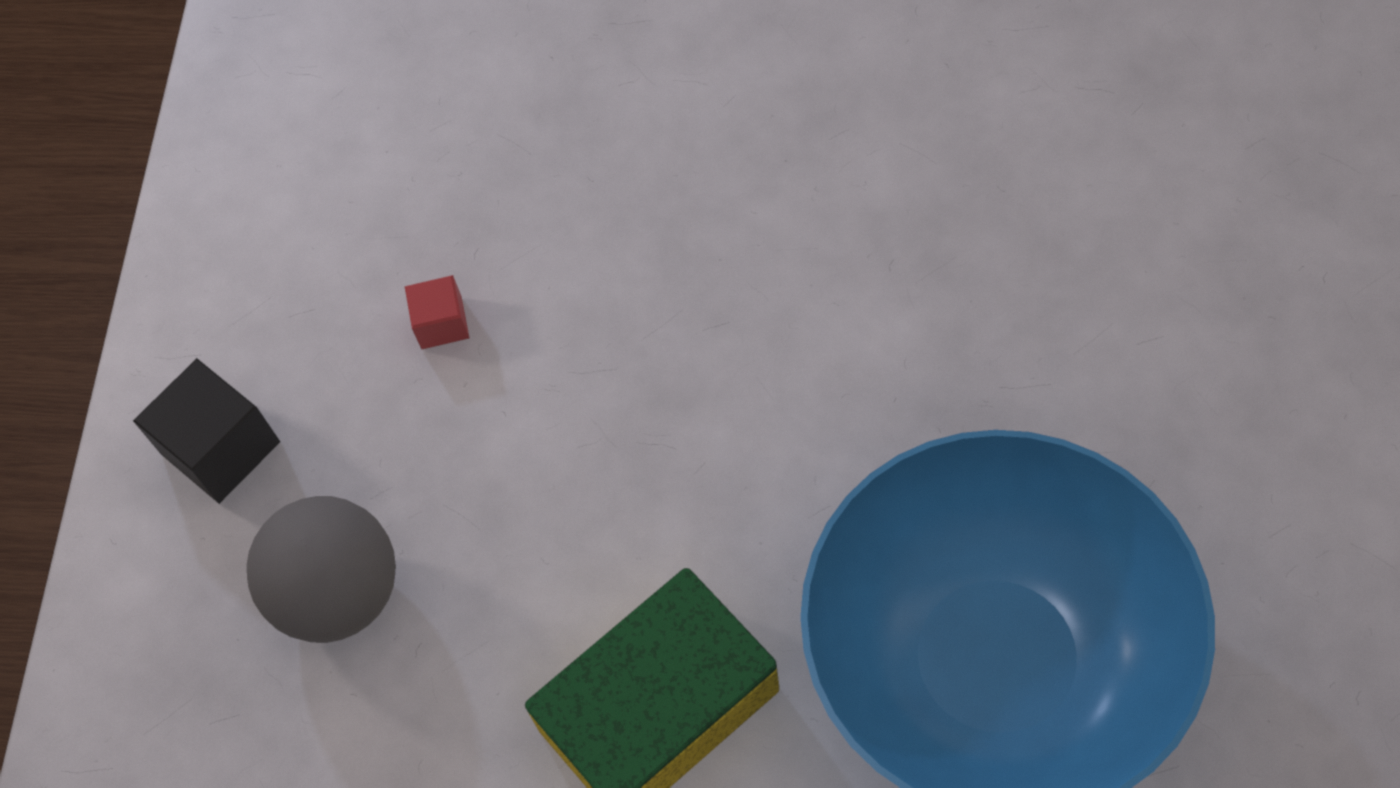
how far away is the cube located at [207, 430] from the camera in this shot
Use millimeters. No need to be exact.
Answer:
In camera coordinates, the cube located at [207, 430] has a depth of 865 mm.
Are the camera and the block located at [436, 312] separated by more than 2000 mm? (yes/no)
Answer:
No.
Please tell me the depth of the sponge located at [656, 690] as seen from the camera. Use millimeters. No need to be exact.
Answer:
The image puts the sponge located at [656, 690] at a depth of 796 mm.
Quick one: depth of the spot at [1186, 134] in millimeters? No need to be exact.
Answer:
The spot at [1186, 134] sits 944 mm from the camera.
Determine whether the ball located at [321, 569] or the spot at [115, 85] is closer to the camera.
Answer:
Of the two, the ball located at [321, 569] and the spot at [115, 85], the one nearest the camera is the ball located at [321, 569].
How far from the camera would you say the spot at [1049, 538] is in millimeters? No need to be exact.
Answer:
The estimated depth of the spot at [1049, 538] from the camera is 840 mm.
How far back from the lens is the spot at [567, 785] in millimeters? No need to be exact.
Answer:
Relative to the camera, the spot at [567, 785] sits at a depth of 822 mm.
